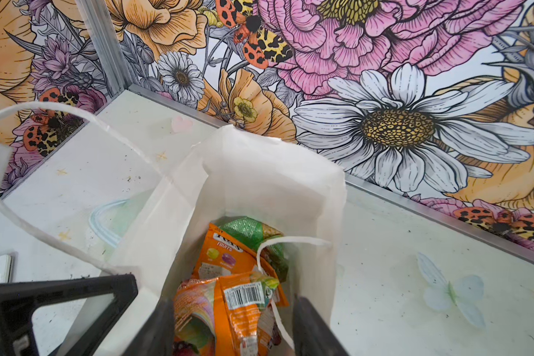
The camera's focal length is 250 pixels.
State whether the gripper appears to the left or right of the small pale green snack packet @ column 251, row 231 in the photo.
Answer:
left
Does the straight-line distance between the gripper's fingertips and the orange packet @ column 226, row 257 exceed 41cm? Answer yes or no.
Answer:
no
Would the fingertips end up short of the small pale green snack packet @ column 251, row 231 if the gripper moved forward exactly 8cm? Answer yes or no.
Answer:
yes
